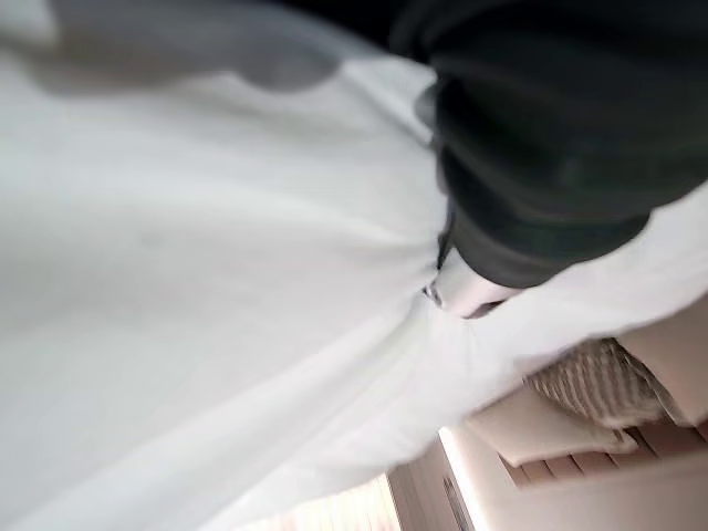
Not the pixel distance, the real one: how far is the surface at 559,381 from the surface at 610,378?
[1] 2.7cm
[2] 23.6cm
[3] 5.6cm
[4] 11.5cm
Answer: [4] 11.5cm
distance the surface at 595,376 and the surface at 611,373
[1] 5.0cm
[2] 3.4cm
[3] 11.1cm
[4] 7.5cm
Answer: [2] 3.4cm
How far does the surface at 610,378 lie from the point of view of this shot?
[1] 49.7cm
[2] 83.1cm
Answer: [2] 83.1cm
